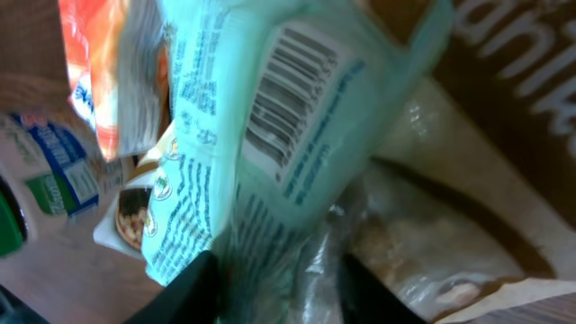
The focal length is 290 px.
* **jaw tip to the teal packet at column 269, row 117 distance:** 5 centimeters
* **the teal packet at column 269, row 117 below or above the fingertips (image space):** above
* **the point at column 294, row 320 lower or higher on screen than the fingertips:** lower
